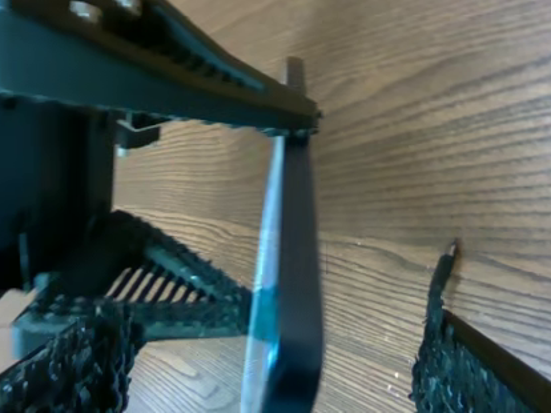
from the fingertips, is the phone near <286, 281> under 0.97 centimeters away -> no
